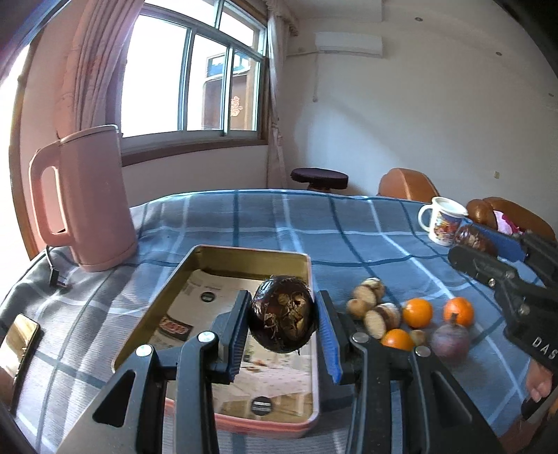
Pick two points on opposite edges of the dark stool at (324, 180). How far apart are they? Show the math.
Actual span ~ 59.2 cm
Edges: (290, 175), (347, 184)
Span in pixels = sqrt((347 - 290)**2 + (184 - 175)**2) = 58 px
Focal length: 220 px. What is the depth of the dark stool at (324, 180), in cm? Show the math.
Depth = focal length * actual span / span in pixels = 220 * 59.2 / 58 = 224.6 cm
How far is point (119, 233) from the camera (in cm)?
28.2
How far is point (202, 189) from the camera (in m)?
1.520
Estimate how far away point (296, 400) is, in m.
0.138
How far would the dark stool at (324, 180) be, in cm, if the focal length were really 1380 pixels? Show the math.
Depth = focal length * actual span / span in pixels = 1380 * 59.2 / 58 = 1408.6 cm
